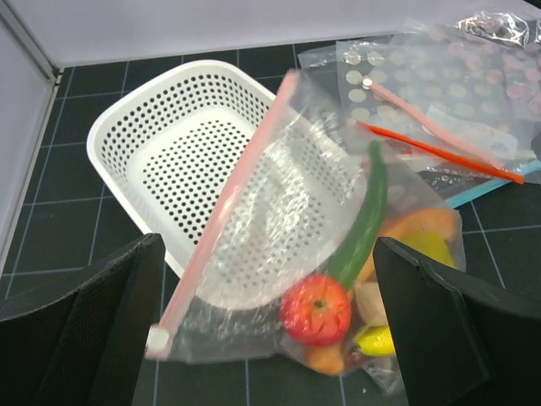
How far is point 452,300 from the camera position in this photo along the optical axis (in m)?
0.09

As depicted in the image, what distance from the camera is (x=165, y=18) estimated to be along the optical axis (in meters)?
0.63

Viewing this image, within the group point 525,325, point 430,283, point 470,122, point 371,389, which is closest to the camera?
point 525,325

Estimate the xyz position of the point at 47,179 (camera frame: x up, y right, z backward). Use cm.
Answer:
(3.6, -34.1, -54.9)

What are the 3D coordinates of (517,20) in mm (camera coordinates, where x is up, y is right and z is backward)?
(328, 444, -628)

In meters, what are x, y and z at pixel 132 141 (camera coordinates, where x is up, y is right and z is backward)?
(0.092, -0.206, -0.536)

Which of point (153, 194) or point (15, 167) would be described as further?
point (15, 167)

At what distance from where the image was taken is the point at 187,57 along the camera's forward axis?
665 millimetres

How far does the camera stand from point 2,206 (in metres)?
0.54

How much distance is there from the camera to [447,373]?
0.09 m

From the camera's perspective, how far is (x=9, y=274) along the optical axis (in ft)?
1.57

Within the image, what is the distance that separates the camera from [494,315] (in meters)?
0.07

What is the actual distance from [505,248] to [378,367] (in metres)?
0.23

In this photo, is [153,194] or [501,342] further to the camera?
[153,194]

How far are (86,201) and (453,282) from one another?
1.758 ft

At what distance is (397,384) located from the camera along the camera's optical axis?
1.260 feet

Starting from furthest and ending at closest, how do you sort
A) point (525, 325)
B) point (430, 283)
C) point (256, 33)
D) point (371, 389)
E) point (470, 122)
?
point (256, 33) > point (470, 122) > point (371, 389) > point (430, 283) > point (525, 325)

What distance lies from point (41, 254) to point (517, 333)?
1.822 feet

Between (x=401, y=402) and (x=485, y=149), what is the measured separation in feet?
1.20

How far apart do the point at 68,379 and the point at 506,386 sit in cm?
9.2

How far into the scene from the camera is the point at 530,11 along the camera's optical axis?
65.7cm

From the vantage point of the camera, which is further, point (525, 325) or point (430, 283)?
point (430, 283)

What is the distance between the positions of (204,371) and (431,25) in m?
0.68
